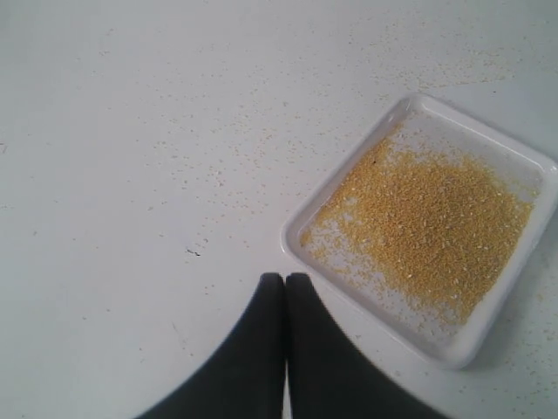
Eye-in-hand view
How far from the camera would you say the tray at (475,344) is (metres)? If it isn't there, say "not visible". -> I'd estimate 0.354 m.
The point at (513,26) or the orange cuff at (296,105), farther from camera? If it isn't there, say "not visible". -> not visible
